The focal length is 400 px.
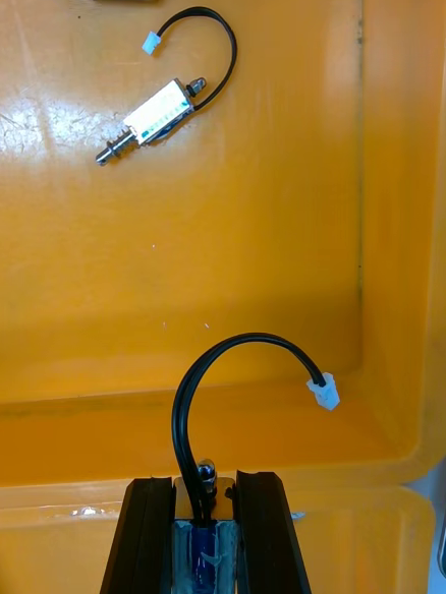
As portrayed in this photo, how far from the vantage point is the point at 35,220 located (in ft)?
0.688

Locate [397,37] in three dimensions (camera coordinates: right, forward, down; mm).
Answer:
(66, 152, -98)

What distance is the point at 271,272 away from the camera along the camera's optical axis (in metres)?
0.220

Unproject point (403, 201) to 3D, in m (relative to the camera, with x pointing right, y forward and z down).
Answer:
(0.072, 0.162, -0.038)

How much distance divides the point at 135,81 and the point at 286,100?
0.071 m

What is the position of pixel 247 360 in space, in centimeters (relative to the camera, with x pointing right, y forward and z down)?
(1.5, 24.0, 3.8)

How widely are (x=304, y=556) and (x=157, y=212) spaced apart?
277 mm

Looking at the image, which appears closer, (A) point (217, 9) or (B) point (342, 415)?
(A) point (217, 9)

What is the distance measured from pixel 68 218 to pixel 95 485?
13.7 cm

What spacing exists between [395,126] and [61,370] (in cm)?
22.0

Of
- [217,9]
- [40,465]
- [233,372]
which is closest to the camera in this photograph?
[217,9]

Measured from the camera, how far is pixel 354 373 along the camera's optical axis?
239 mm

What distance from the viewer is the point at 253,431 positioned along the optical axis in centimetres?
21.1

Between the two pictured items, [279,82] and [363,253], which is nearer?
[279,82]

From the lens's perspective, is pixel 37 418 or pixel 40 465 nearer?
pixel 40 465

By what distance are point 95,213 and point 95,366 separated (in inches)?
3.71

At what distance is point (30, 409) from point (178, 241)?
0.147 m

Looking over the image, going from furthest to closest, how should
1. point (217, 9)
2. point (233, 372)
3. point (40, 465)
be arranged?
point (233, 372), point (40, 465), point (217, 9)

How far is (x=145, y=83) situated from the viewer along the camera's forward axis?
7.31 inches

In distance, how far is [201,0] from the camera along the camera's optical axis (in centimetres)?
17.4

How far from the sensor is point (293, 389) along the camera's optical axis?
240 mm

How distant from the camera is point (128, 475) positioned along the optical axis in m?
0.191

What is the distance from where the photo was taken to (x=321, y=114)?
191 mm
